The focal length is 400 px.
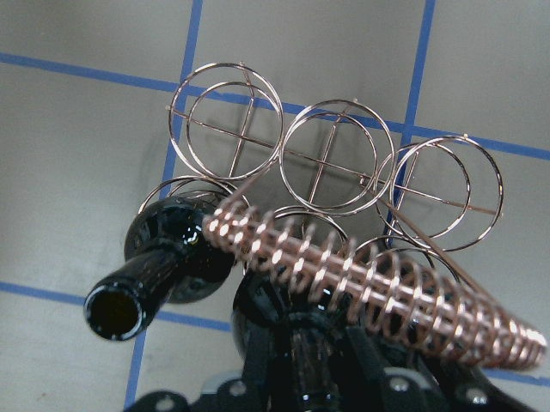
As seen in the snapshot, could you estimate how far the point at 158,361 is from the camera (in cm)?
42.1

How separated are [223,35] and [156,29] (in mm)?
69

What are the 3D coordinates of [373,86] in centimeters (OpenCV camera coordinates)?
(9.6, -12.1, 40.9)

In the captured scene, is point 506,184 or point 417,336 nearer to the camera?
point 417,336

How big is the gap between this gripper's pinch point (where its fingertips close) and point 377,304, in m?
0.035

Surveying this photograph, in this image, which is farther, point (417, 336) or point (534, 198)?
point (534, 198)

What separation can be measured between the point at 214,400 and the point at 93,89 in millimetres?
392

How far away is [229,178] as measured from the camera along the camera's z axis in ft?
1.321

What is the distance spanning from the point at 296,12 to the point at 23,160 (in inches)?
12.71

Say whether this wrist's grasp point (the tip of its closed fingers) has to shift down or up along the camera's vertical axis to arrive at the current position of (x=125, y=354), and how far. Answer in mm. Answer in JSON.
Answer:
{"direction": "down", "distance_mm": 101}

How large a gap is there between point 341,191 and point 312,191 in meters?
0.030

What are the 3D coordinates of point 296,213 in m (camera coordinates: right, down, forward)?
(0.017, 0.010, 0.402)

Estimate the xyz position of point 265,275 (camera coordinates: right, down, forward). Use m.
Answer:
(-0.007, 0.036, 0.197)

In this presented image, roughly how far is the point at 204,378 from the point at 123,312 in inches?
11.69

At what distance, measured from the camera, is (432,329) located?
0.148 meters

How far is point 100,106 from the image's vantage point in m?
0.412

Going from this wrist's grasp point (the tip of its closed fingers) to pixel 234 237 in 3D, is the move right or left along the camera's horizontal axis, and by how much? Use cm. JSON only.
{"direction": "left", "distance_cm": 3.2}

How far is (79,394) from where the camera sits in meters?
0.423

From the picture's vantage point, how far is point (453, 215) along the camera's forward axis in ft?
1.354

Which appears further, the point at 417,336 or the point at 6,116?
the point at 6,116

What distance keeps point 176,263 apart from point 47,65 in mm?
330

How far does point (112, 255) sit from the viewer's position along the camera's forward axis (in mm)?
417

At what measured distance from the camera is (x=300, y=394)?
0.372ft

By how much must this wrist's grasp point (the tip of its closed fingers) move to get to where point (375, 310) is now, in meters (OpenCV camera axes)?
(0.029, -0.016, 0.005)

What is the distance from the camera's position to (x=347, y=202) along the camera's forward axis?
0.412 metres
